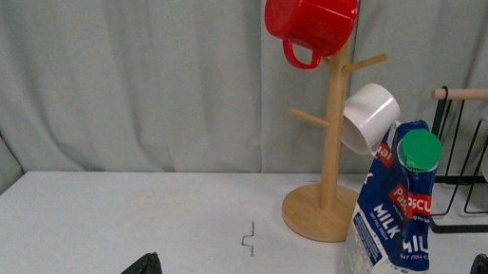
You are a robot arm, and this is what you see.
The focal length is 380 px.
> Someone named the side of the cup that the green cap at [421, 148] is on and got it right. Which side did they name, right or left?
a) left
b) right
b
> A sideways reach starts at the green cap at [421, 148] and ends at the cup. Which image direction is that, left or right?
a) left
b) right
a
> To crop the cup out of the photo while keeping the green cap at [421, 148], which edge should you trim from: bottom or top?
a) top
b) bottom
a
